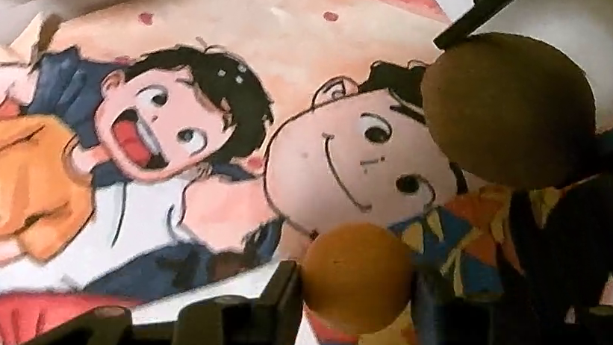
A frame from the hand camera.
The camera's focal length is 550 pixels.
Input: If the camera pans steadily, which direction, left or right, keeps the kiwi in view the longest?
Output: right
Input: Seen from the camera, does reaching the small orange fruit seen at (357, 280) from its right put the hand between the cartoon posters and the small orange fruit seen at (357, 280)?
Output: no
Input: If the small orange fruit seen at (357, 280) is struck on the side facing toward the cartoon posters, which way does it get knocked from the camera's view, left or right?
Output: right
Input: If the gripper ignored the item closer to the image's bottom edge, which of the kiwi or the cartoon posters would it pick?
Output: the kiwi
